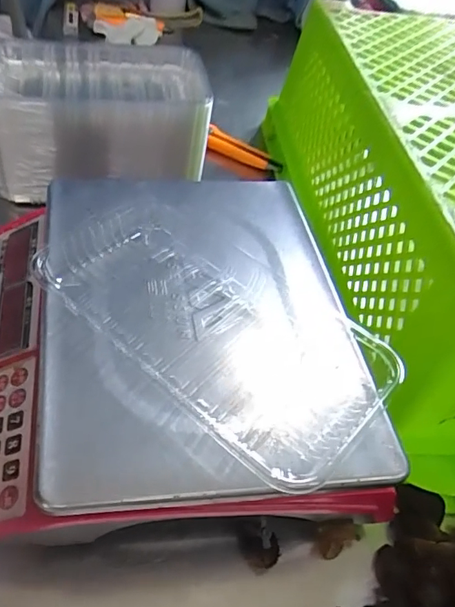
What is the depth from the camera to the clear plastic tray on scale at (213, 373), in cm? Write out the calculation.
Opposite edges: (93, 221), (351, 453)
True size across the line of sight ≈ 23.1 cm
Apparent size = √((351 − 93)² + (453 − 221)²) = 347 px
Focal length ≈ 480 px
Depth = focal length × true size / apparent size = 480 × 23.1 / 347 = 32.0 cm
